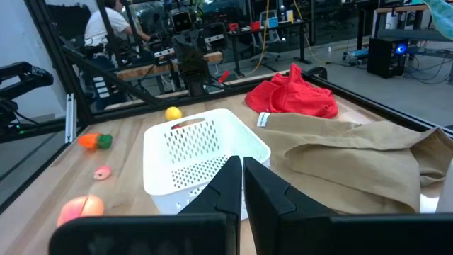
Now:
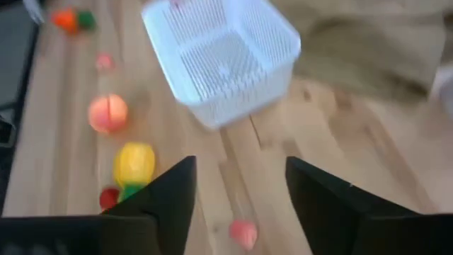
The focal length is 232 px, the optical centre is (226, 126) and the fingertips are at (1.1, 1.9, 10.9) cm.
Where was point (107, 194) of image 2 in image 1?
out of view
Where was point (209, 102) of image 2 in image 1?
[174, 194]
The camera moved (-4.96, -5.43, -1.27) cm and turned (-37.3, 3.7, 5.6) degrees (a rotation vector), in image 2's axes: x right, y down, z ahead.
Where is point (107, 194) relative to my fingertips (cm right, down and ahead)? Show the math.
Match in image 1: out of view, so can't triangulate
Depth ≈ 28.5 cm
Right of the camera ≈ -14.8 cm
Down from the camera ≈ 8.4 cm
From the fingertips = (right, down, depth) - fingertips = (-14.8, 8.4, 28.5) - (1.1, 1.9, 10.9) = (-15.9, 6.5, 17.6) cm
Is that point where the fingertips would close? no
